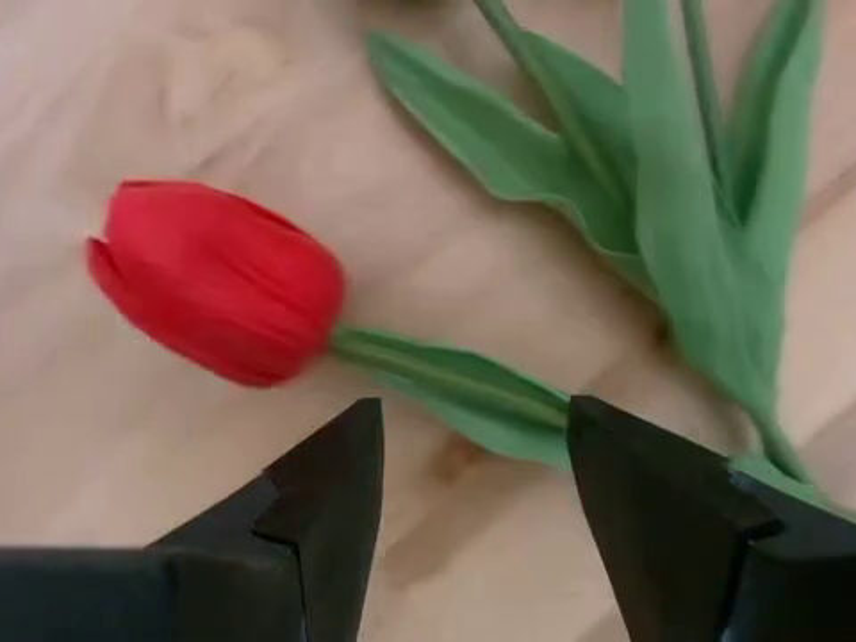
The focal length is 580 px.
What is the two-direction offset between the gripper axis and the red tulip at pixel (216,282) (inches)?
left by 1.9, up by 1.0
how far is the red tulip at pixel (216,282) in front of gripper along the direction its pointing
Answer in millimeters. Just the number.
8
